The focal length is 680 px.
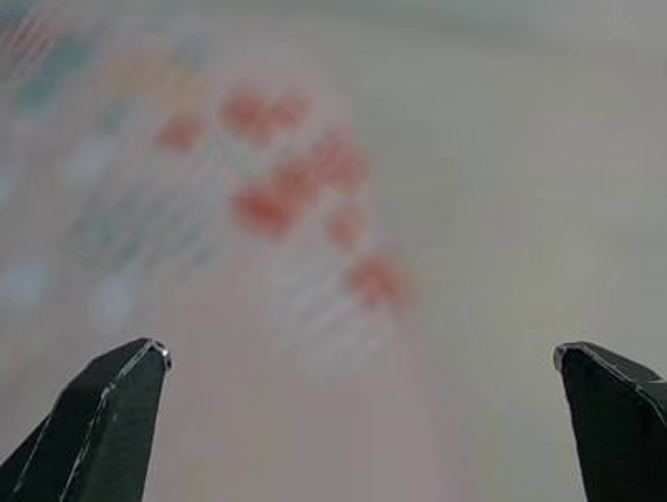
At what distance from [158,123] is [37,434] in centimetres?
29.0

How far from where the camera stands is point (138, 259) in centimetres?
28.1

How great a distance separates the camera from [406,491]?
250mm

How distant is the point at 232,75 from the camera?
42.6 centimetres

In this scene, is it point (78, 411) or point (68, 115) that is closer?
point (78, 411)

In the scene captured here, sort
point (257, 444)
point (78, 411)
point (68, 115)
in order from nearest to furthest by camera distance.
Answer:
1. point (78, 411)
2. point (257, 444)
3. point (68, 115)

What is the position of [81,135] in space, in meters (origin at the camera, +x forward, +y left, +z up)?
(0.329, 0.124, 0.057)

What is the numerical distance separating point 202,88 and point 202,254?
0.14 meters

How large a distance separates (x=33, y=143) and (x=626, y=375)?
11.74 inches

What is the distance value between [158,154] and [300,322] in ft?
0.38

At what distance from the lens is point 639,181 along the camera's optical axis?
83.3cm

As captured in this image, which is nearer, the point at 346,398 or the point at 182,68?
the point at 346,398

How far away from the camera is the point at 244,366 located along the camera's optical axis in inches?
10.39

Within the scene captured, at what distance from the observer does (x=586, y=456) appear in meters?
0.10

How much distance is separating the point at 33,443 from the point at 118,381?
0.01m

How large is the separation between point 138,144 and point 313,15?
625 millimetres

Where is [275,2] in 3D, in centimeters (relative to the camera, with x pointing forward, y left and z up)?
(89.7, 7.7, 32.8)

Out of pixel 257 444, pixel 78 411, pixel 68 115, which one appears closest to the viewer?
pixel 78 411

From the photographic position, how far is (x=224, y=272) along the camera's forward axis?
0.29 metres

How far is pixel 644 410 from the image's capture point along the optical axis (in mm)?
86

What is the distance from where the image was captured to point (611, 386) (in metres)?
0.10

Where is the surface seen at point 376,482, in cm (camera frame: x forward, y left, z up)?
(24.9, -1.6, -8.7)
